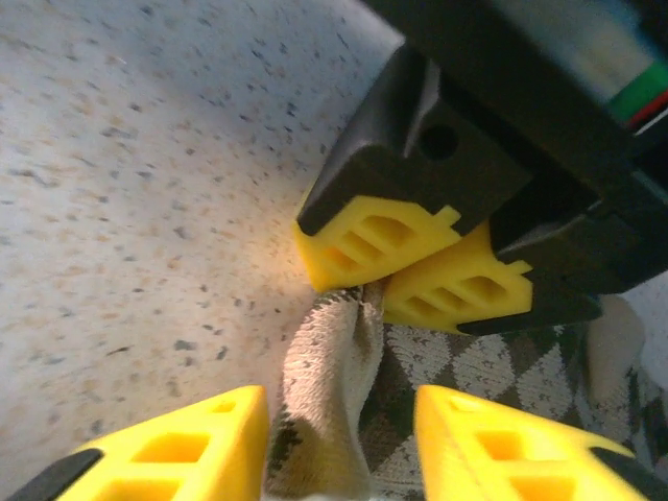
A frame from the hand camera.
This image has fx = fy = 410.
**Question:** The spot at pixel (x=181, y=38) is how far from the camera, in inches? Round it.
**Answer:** Its depth is about 5in.

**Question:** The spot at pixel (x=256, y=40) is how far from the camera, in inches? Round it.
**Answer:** Its depth is about 6in.

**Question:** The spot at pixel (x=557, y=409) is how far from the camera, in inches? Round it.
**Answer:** Its depth is about 6in.

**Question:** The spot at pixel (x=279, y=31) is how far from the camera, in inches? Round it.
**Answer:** Its depth is about 6in.

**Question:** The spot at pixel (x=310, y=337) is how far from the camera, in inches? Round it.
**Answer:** Its depth is about 4in.

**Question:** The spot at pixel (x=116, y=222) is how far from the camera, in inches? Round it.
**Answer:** Its depth is about 4in.

